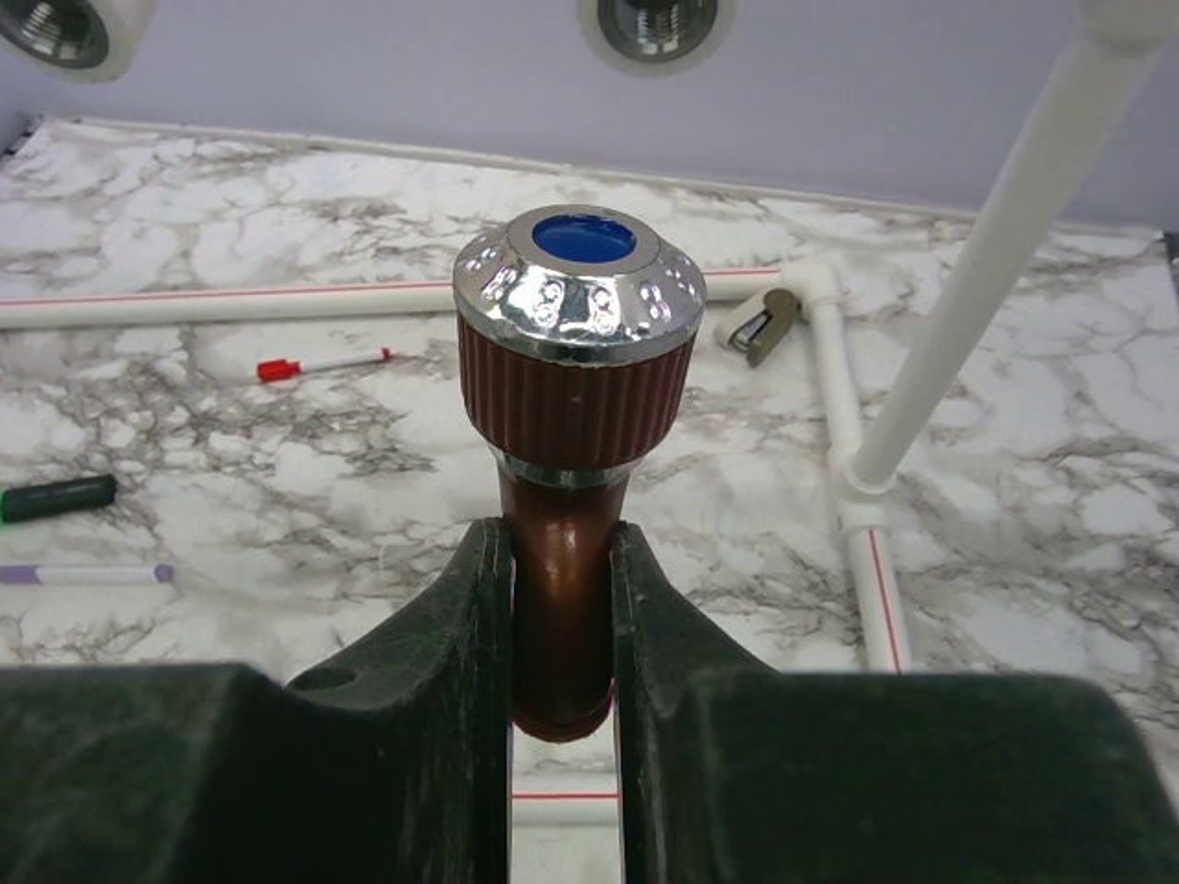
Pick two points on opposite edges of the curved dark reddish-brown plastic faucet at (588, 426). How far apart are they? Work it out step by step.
Actual size ≈ 8.6 cm
Edge pixels: (573, 207), (609, 703)
Apparent size = √((609 - 573)² + (703 - 207)²) = 497 px
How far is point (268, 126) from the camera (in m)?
0.736
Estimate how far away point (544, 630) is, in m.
0.125
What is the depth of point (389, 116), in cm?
69.7
